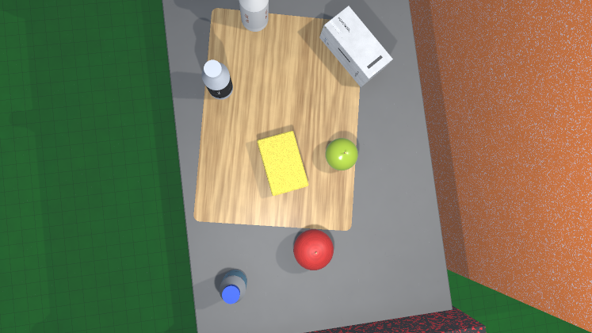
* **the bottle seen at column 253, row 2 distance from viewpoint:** 30.1 inches
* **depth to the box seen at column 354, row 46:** 32.7 inches
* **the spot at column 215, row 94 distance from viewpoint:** 32.9 inches
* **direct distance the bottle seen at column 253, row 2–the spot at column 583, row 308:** 30.8 inches
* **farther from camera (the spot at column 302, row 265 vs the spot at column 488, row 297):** the spot at column 488, row 297
